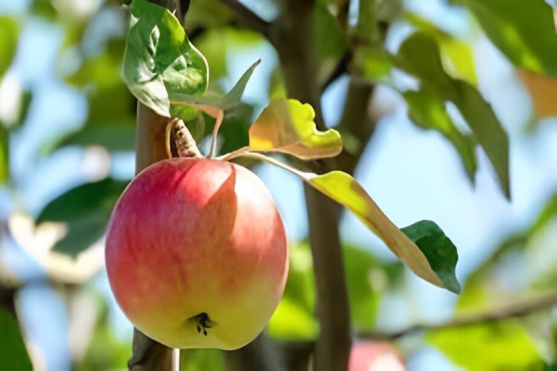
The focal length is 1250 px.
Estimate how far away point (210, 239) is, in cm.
41.8
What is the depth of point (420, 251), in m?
0.420
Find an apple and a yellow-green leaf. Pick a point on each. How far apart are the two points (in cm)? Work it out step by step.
Apple: at (196, 254), depth ≈ 41.6 cm
Yellow-green leaf: at (400, 244), depth ≈ 42.3 cm
Offset in the image plane ≈ 6.9 cm
Depth offset = 42.3 − 41.6 = 0.7 cm
Total distance = √(offset in the image plane² + depth offset²) = √(6.9² + 0.7²) = 6.9 cm
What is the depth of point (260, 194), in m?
0.440
